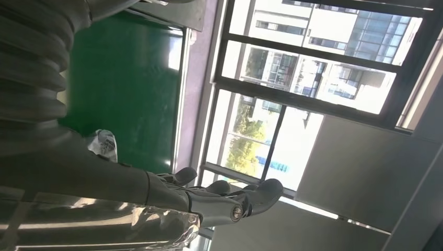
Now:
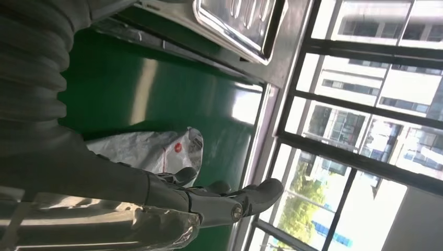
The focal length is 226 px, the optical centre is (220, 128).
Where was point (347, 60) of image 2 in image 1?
[280, 0]
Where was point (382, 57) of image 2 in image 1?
out of view
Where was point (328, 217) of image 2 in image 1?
[267, 151]
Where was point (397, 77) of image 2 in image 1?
[323, 16]
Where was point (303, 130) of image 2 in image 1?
[240, 75]
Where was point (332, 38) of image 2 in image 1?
out of view
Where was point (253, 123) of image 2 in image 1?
[177, 72]
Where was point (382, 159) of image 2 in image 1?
[311, 95]
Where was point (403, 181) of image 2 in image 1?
[326, 112]
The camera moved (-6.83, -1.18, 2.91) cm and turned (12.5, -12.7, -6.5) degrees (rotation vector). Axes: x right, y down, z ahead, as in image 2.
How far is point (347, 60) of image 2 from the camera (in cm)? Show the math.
Same point in image 1: (280, 0)
Lens distortion: small
Without the rotation = (280, 0) rotated by (-12.5, 12.7, 6.5) degrees = (341, 61)
Shift in x = 341 - 347 = -6 px, too small to triangulate
Depth ≈ 274.7 cm
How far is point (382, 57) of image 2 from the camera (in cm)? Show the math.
Same point in image 1: out of view, so can't triangulate
Depth ≈ 254.1 cm
